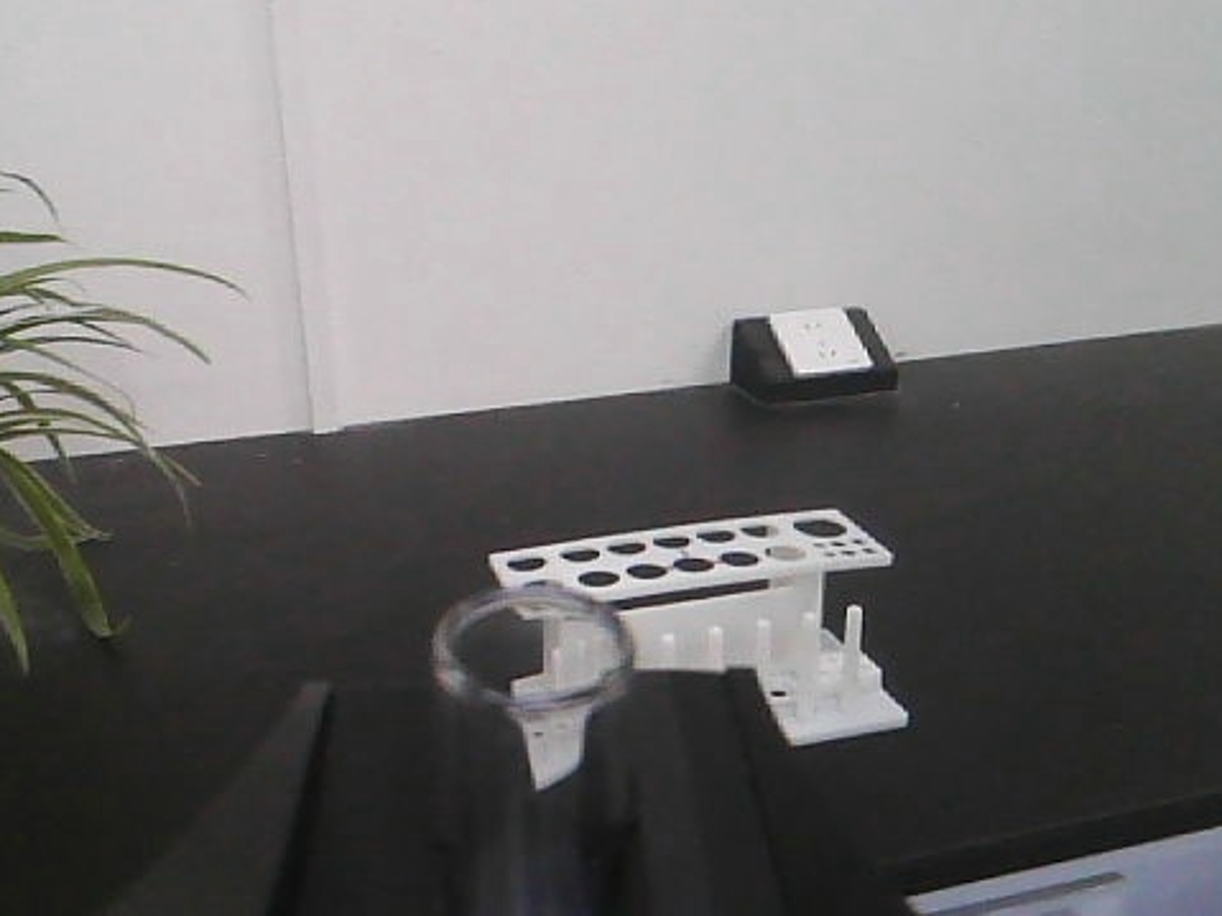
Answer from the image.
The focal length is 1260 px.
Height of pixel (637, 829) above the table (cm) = 35.0
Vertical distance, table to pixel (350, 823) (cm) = 34.8
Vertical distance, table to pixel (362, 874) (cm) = 34.8
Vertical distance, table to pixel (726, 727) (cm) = 34.8
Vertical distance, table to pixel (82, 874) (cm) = 0.0
